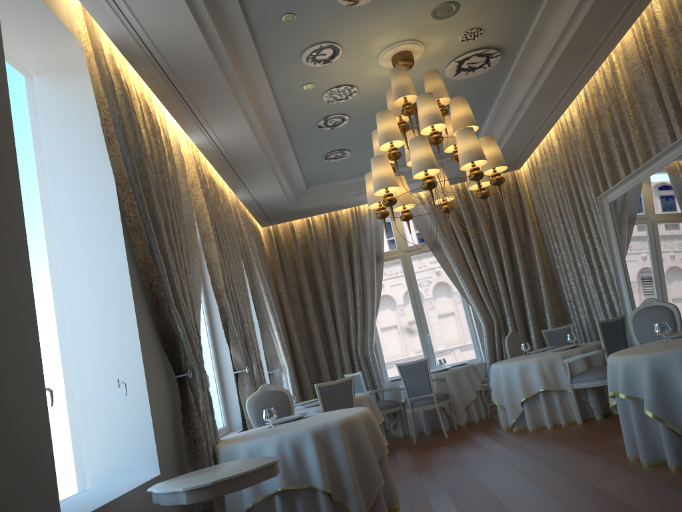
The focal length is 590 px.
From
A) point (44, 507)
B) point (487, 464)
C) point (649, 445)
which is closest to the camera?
point (44, 507)

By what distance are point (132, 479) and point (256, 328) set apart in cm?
541

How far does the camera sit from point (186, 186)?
635 cm

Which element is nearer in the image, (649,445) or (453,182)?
(649,445)

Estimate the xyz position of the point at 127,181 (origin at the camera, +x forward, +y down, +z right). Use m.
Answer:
(4.56, -0.58, -1.65)

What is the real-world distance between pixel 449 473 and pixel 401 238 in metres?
6.10

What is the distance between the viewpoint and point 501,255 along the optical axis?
10764 millimetres

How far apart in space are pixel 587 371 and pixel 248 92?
490 cm

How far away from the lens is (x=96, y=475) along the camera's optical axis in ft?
13.9

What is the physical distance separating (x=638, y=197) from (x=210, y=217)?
499 centimetres

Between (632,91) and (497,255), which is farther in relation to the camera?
(497,255)

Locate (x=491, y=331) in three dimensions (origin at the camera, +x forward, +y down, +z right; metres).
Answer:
(10.42, 1.32, 2.65)

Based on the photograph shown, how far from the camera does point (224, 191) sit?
8.63 meters

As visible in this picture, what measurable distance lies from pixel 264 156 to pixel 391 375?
1098cm

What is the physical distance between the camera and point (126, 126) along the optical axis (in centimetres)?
489

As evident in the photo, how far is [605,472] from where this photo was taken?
459 cm

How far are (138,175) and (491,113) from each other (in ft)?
18.4

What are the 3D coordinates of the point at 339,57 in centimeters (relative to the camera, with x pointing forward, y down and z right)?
(614, -206, -2)

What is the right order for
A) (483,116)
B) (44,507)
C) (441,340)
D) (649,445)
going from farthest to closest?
(441,340), (483,116), (649,445), (44,507)

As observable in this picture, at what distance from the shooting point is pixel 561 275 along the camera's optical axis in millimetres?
10394

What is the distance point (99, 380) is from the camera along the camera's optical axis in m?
4.36

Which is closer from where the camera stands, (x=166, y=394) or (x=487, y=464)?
(x=166, y=394)

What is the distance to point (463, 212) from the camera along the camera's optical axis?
1096 centimetres
